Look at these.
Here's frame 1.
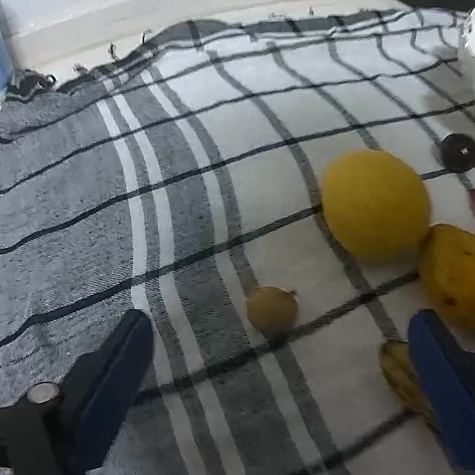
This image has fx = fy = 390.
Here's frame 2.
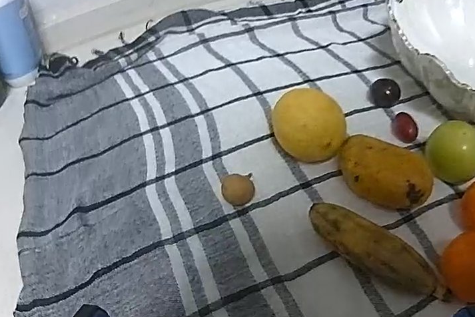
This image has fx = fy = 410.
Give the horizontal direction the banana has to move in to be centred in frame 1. left
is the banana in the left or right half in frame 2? right
